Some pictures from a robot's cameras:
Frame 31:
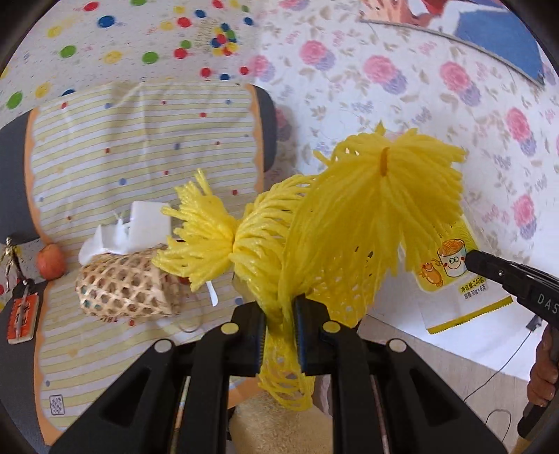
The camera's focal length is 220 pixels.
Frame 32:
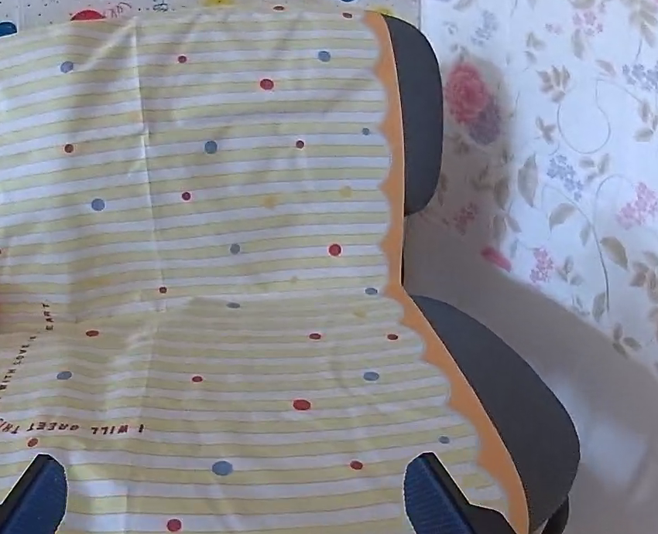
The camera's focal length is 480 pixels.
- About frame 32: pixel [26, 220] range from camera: 45 cm
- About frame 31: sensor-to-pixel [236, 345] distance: 7 cm
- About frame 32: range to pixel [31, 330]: 49 cm
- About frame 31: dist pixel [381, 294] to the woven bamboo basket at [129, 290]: 85 cm
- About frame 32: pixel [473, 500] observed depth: 31 cm
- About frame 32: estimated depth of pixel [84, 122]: 44 cm
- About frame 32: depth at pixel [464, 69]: 78 cm
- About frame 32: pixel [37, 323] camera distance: 50 cm
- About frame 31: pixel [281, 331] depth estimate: 10 cm
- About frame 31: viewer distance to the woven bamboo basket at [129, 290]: 18 cm
